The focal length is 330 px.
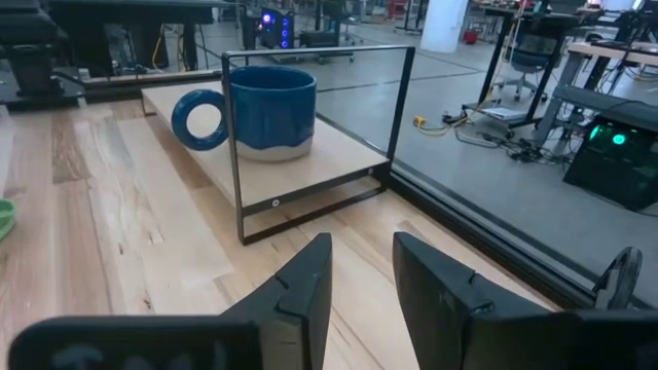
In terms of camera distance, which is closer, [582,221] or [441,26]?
[582,221]

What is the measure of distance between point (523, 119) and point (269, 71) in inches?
123.43

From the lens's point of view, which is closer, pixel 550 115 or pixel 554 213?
pixel 554 213

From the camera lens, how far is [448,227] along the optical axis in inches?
14.96

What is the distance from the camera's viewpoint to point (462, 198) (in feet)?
6.880

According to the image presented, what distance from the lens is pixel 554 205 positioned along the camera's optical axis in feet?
6.971

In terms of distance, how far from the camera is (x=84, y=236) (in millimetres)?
322

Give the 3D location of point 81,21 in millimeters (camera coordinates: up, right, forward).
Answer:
(423, -634, 844)

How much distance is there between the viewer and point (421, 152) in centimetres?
261.8

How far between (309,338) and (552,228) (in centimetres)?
224.6

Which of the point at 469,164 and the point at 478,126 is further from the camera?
the point at 478,126

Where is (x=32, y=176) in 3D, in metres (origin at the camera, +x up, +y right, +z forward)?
(0.012, -0.363, 0.403)

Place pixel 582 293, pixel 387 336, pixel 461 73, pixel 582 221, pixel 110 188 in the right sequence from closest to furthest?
pixel 387 336, pixel 582 293, pixel 110 188, pixel 582 221, pixel 461 73

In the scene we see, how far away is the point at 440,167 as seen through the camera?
2.443m

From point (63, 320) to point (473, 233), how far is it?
0.374 meters

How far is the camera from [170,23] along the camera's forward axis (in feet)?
3.232

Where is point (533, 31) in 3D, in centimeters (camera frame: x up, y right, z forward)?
(122.7, 160.8, 261.3)

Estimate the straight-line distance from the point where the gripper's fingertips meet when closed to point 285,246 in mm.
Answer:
238

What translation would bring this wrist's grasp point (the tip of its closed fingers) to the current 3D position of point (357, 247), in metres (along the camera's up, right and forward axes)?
(-0.044, 0.018, 0.235)

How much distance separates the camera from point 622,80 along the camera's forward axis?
9.149ft

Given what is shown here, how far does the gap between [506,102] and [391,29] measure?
2.935 m

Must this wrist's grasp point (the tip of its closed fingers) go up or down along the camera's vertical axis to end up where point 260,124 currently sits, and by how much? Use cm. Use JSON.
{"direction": "up", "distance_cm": 8.5}

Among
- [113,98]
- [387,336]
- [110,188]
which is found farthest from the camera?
[113,98]

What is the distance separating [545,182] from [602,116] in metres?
0.535

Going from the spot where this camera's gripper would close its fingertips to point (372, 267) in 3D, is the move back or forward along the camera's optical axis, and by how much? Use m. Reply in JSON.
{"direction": "forward", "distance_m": 0.212}

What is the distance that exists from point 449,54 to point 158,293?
5.984 meters

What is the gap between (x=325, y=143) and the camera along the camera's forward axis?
449 mm
